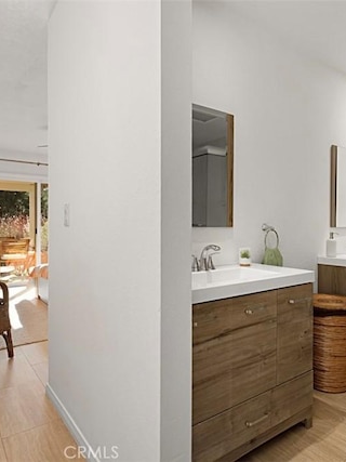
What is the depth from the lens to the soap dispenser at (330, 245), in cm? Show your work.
Edges: (331, 231), (330, 257)
Physical size across the line of sight ≈ 21.9 cm
Size in pixels = √((331 - 330)² + (257 - 231)²) = 26 px
Focal length ≈ 340 px
Distance = focal length × physical size / size in pixels = 340 × 21.9 / 26 = 286.4 cm
